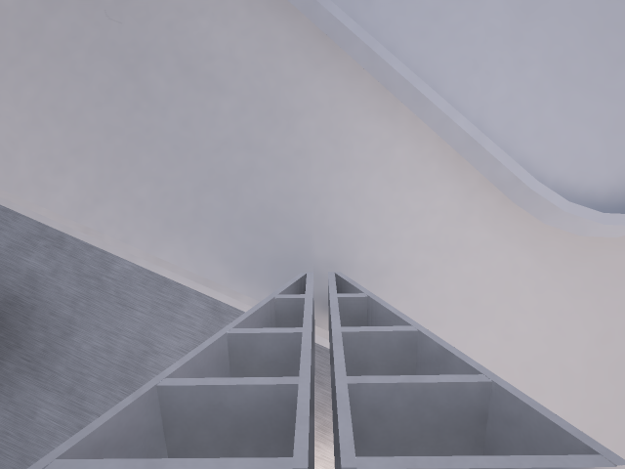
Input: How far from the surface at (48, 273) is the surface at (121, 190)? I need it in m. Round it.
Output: 0.99 m
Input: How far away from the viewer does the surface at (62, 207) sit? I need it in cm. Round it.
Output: 13 cm
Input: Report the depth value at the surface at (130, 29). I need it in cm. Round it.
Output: 15 cm
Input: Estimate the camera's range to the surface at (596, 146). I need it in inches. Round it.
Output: 6 in
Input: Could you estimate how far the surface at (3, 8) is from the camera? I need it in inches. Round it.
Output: 6 in
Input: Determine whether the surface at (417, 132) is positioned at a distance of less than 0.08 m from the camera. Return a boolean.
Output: false
